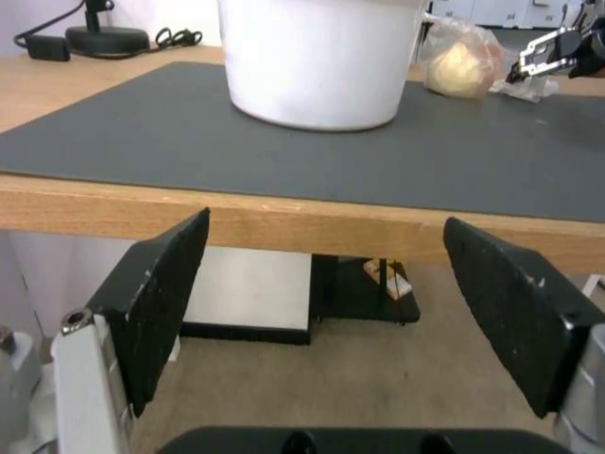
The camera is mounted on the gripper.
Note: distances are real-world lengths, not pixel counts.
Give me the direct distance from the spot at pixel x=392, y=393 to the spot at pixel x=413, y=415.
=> About 8 centimeters.
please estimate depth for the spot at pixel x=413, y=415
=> About 98 centimeters.
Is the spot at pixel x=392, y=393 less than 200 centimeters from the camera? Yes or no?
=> Yes.
